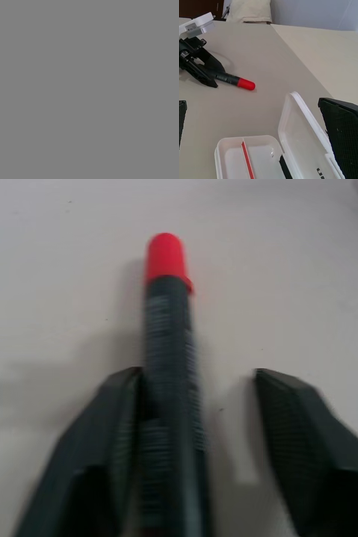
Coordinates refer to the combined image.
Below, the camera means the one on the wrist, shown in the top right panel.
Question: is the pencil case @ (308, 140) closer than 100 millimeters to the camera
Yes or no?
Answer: no

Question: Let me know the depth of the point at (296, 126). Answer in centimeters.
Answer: It's 24.2 centimeters away.

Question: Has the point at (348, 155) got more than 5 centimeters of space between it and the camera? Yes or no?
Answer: yes

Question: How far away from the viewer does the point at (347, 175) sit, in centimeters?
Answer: 8.3 centimeters or so.

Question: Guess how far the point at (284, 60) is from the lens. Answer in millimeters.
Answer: 517 millimeters or so.

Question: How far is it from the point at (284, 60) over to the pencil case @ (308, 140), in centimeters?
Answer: About 32.2 centimeters, straight-line.

